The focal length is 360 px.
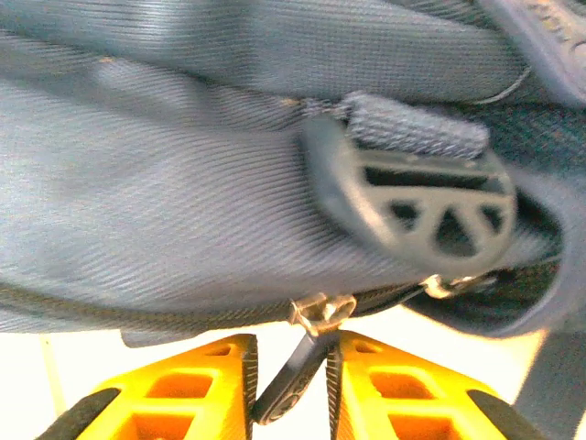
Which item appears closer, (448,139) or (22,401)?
(448,139)

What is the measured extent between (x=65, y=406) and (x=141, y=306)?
308 mm

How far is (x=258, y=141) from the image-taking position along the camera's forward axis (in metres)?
0.07

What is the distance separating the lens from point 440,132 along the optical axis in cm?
6.8

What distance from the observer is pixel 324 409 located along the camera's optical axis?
0.683 feet

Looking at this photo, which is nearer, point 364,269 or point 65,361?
point 364,269

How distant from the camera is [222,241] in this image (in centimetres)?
6.1

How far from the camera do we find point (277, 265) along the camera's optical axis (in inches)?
2.47

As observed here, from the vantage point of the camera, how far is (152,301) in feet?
0.20

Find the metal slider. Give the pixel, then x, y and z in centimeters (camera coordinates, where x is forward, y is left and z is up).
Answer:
(322, 313), at (7.2, -0.6, -1.9)

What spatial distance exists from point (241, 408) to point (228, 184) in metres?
0.04

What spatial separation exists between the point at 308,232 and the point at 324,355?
0.108 ft

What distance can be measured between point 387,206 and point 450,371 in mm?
35

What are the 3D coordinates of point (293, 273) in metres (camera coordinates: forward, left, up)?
(0.063, 0.000, -0.010)

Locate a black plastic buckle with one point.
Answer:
(412, 206)

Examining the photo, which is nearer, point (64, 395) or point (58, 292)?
point (58, 292)

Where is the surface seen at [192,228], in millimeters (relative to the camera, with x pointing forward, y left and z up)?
(60, 16, -2)

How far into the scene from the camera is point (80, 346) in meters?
0.31

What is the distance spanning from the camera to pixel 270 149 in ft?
0.22
